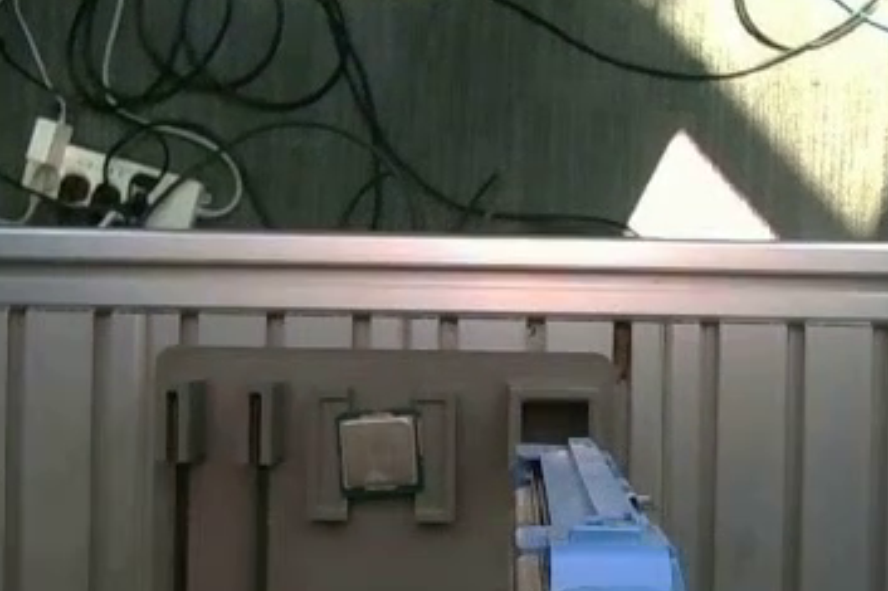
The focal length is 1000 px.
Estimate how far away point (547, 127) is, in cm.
128.8
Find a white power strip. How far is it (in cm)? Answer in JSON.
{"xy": [61, 167], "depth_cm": 126.6}
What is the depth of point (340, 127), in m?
1.288
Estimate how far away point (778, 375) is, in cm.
45.6
